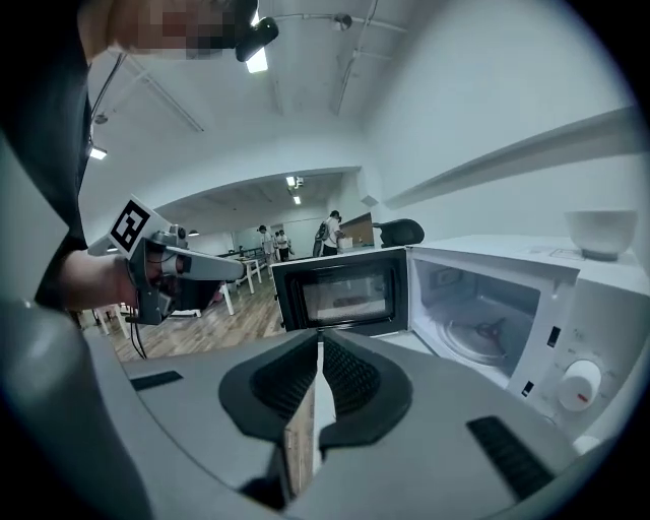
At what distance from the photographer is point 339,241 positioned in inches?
129.49

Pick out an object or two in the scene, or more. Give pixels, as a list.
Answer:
- white bowl [601,233]
- white microwave [488,306]

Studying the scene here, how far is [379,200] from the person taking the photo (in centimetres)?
247.2

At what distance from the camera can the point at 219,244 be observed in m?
4.390

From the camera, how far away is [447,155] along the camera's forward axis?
0.987 m

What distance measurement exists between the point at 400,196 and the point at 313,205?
10.458 feet

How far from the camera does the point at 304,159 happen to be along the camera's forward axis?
2319 mm

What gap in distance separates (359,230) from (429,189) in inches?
88.65

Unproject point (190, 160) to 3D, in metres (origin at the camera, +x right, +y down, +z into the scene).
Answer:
(-2.474, -1.787, 2.081)

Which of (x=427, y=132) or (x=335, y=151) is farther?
(x=335, y=151)

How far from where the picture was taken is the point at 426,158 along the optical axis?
49.24 inches

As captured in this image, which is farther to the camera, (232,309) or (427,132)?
(232,309)

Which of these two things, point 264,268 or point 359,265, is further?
point 264,268

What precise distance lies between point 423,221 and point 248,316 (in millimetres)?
2990

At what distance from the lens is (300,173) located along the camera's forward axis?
8.042ft

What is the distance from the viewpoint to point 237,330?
1.934 m

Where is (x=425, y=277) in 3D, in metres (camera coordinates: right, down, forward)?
(0.281, 0.060, 0.373)

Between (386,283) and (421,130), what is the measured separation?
5.818 ft
